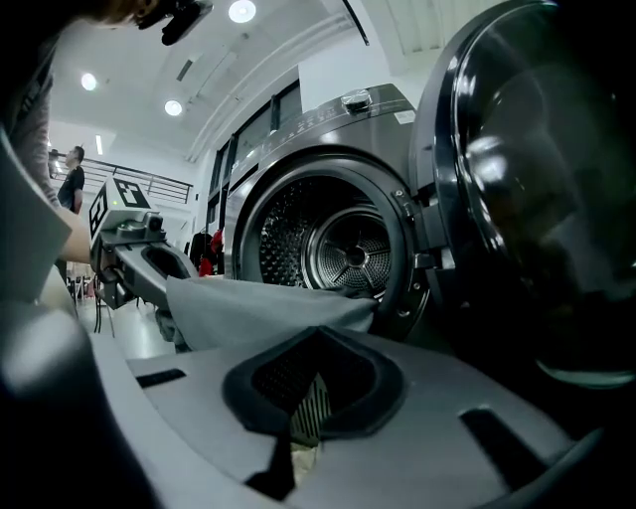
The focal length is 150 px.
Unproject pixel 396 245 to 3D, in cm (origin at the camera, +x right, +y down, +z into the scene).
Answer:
(11.8, -1.0, 21.0)

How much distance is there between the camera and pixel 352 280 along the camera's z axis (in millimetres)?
710

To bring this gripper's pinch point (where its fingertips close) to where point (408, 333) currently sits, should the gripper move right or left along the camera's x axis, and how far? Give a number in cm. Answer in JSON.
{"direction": "right", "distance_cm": 13.8}

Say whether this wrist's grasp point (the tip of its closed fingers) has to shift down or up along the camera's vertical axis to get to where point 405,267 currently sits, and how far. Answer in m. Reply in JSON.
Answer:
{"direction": "up", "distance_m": 0.029}

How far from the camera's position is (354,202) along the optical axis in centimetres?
70.4

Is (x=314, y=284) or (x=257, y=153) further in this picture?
(x=314, y=284)

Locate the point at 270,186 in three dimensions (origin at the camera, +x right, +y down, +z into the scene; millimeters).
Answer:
(-120, -168, 357)

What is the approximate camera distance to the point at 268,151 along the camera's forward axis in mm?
348

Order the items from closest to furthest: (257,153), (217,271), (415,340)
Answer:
(415,340), (257,153), (217,271)

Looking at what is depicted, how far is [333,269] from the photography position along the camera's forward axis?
761 millimetres

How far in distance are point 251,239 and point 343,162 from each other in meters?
0.312

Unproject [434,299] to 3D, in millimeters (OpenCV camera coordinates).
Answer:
(132, 54, 139)

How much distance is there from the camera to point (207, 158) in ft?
11.692

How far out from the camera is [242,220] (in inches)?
15.72

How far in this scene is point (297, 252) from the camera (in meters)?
0.769

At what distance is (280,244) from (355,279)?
0.389 meters

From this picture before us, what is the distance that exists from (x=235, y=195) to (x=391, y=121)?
45.7cm

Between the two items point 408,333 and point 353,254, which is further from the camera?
point 353,254

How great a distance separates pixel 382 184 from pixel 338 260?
0.554 m

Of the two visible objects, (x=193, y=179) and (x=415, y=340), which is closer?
(x=415, y=340)

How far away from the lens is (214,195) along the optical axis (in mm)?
3290

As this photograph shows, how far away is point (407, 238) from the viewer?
0.201 m

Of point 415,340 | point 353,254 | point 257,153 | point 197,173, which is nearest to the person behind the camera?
point 415,340

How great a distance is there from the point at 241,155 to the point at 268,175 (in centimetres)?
382.6

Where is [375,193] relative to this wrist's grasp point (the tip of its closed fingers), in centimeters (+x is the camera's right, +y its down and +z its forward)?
(10.2, -14.9, 12.2)

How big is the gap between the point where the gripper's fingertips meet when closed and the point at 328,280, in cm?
67.3

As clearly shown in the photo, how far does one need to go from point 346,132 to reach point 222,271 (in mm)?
3431
